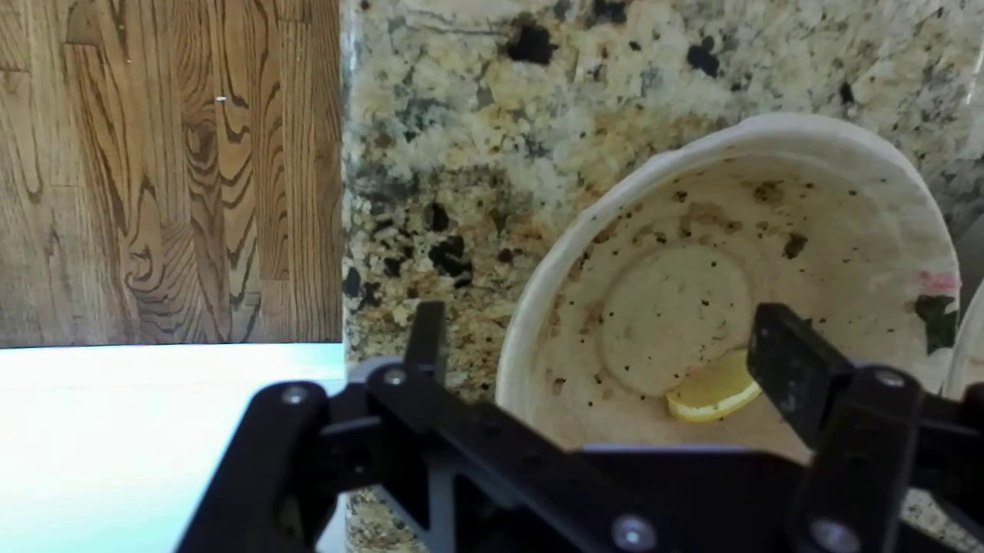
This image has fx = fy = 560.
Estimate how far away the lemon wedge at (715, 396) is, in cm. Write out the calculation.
True size ≈ 2.7 cm
Endpoints: (700, 368), (726, 416)
Size in pixels = √((726 - 700)² + (416 - 368)²) = 55 px
Depth = focal length × true size / size in pixels = 560 × 2.7 / 55 = 27.5 cm
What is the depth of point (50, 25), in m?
0.954
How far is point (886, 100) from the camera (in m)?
0.271
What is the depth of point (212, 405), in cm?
106.4
